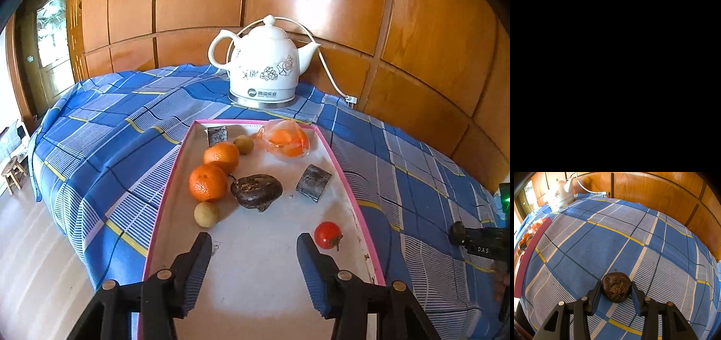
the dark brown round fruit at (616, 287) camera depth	101 mm
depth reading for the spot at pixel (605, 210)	223 mm
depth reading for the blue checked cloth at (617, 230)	178 mm
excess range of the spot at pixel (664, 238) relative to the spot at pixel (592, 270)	41 mm
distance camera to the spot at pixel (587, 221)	193 mm
